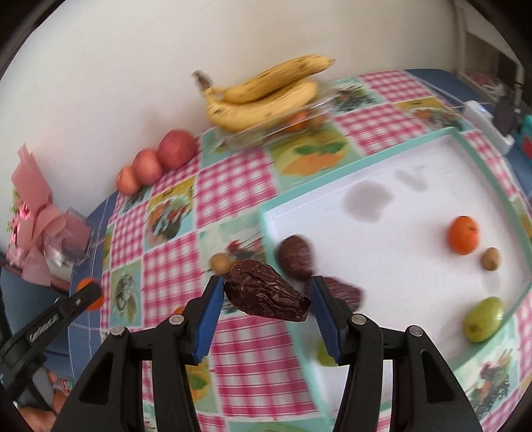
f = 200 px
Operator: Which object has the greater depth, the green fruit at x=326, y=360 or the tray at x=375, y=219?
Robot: The tray
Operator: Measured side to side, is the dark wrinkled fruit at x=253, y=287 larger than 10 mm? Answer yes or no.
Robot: Yes
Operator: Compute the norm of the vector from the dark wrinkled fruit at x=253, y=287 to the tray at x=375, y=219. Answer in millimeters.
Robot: Around 146 mm
